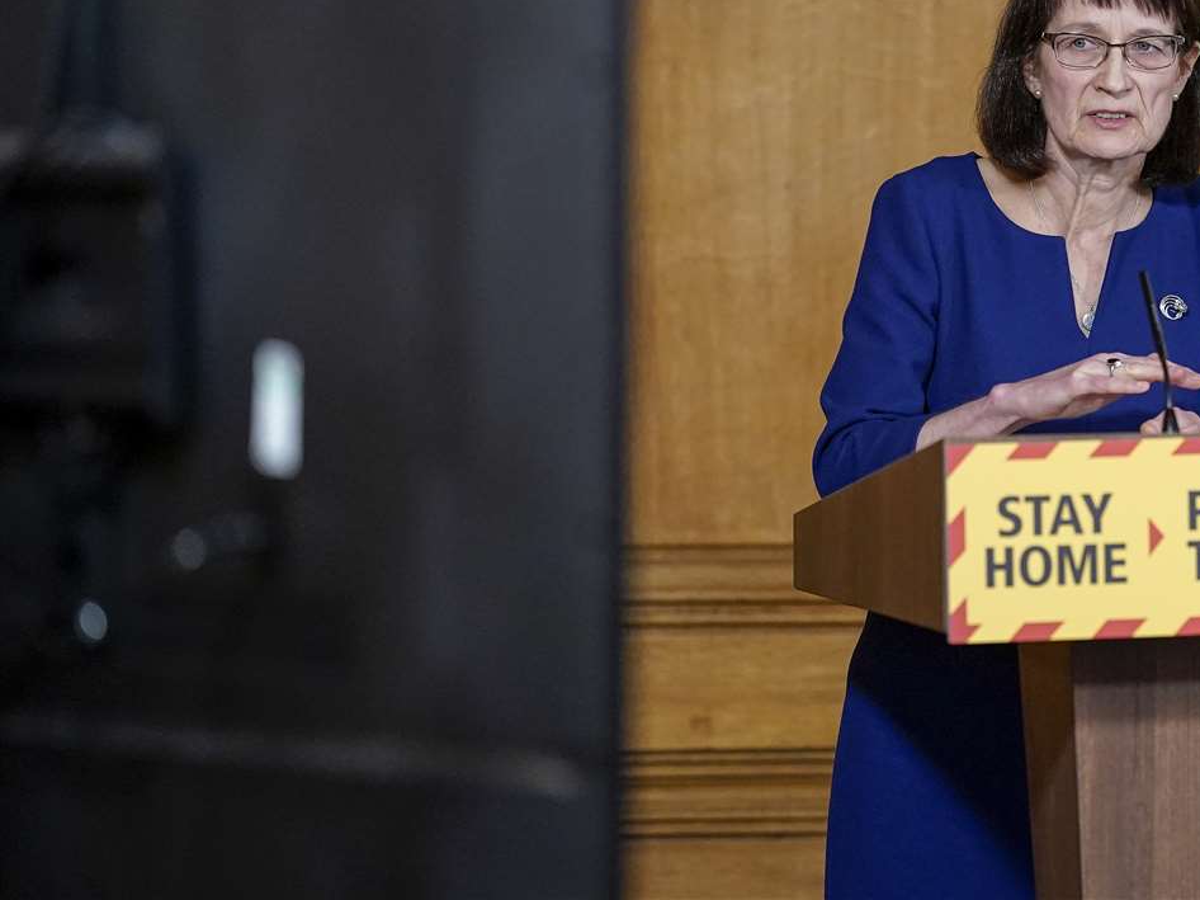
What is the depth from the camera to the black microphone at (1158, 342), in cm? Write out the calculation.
Edge pixels: (1146, 272), (1170, 434)
Real size parallel to the image plane ≈ 13.9 cm
Apparent size = √((1170 − 1146)² + (434 − 272)²) = 164 px
Focal length ≈ 6030 px
Distance from the camera = focal length × real size ÷ apparent size = 6030 × 13.9 ÷ 164 = 511.1 cm
